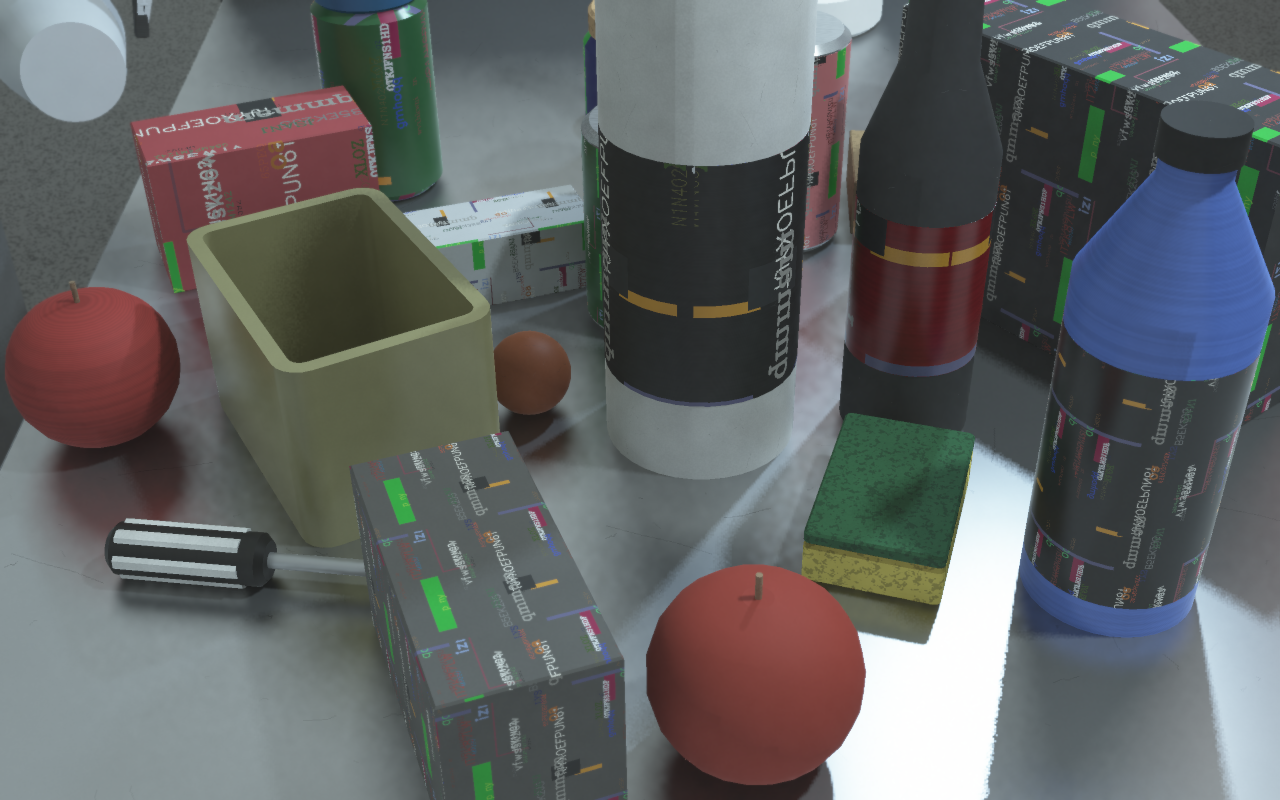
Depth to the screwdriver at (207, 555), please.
24 in
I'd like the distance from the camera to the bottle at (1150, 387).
21 in
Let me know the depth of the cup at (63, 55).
33 in
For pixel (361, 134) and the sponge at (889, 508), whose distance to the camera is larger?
pixel (361, 134)
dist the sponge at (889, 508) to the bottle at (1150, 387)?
5 in
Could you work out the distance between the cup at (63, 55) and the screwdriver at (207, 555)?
15 in
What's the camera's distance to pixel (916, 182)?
24 in
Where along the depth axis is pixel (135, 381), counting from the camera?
26 in
